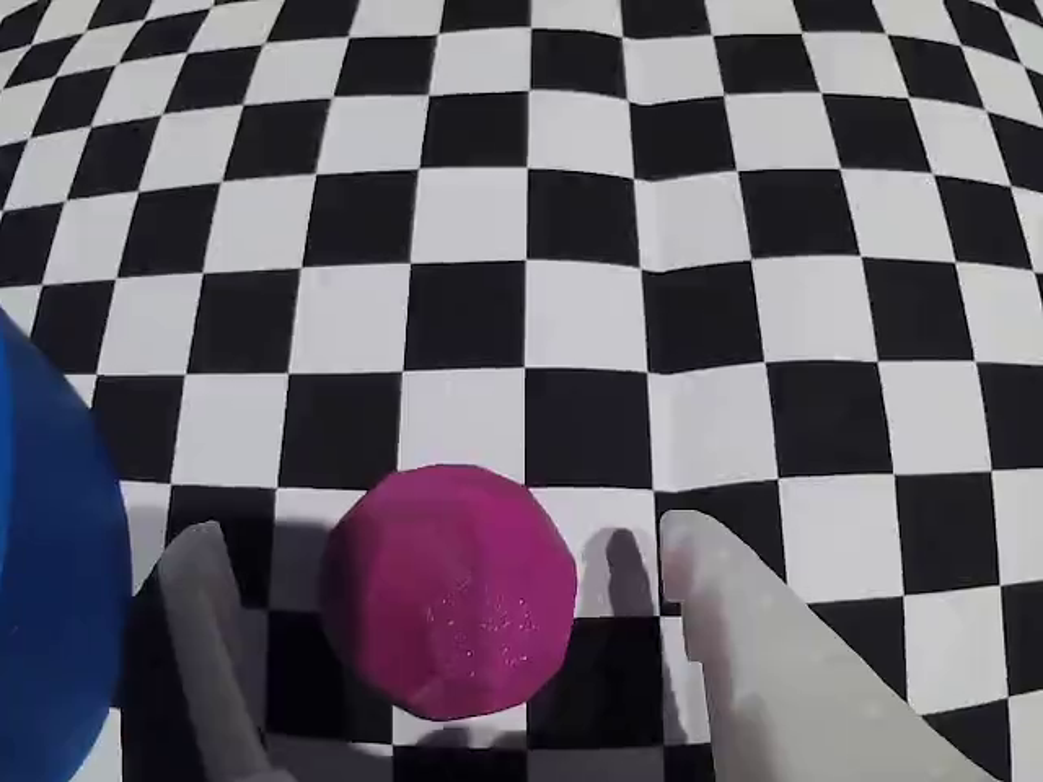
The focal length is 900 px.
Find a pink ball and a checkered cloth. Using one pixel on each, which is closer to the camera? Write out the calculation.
Pink ball: at (447, 569), depth ≈ 9.9 cm
Checkered cloth: at (646, 259), depth ≈ 15.7 cm
Depths: 9.9 < 15.7
Answer: pink ball
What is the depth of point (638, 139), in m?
0.169
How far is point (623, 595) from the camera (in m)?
0.130
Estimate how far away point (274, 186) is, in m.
0.158
